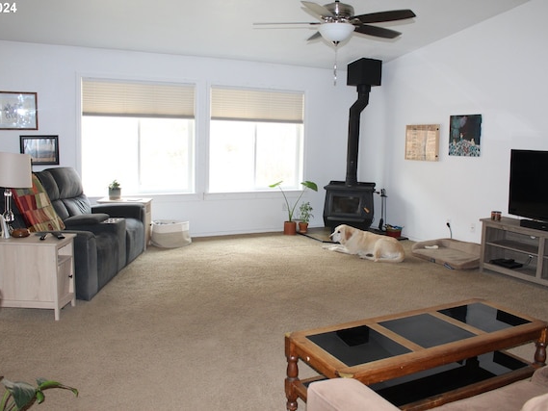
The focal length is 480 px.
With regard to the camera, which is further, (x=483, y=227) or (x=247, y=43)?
(x=247, y=43)

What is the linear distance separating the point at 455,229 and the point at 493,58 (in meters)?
2.09

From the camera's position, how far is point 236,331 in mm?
3465

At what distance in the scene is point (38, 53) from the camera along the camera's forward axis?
19.1 feet

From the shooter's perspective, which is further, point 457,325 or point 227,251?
point 227,251

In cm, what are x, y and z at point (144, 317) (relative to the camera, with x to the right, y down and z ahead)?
(-100, 86, 371)

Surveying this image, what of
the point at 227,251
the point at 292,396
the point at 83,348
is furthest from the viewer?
the point at 227,251

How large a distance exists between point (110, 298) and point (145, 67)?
341 centimetres

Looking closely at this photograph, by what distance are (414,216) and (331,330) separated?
451cm

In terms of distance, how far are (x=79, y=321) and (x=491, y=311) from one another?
2885 mm

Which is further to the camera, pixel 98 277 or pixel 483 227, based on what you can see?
pixel 483 227

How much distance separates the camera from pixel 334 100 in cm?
749

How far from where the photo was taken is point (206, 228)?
687cm

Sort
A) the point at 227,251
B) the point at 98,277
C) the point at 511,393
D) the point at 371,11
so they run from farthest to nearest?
the point at 227,251
the point at 371,11
the point at 98,277
the point at 511,393

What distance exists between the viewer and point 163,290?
4363mm

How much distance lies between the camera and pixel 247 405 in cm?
253

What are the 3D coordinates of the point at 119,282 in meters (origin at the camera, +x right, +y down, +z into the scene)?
(-1.45, 0.73, 4.55)

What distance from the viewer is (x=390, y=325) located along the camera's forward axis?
272 cm

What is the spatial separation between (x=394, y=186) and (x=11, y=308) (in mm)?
5199

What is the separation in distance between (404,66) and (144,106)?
3631 millimetres

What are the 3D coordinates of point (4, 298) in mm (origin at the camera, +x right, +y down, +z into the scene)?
(-2000, 693, 3586)

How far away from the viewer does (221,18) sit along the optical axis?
5.31 m

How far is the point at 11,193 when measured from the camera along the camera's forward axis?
12.3 ft
